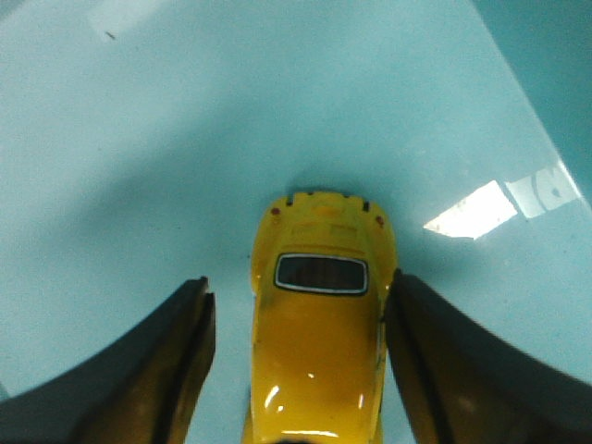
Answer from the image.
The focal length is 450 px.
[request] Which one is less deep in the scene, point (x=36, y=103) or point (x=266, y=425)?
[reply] Point (x=266, y=425)
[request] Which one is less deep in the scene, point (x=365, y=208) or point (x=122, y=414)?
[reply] Point (x=122, y=414)
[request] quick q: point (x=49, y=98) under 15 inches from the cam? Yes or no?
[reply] Yes
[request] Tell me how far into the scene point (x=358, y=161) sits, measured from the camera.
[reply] 6.2 inches
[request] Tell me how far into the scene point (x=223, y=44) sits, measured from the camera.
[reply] 6.2 inches
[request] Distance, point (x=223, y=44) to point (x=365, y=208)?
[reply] 2.9 inches
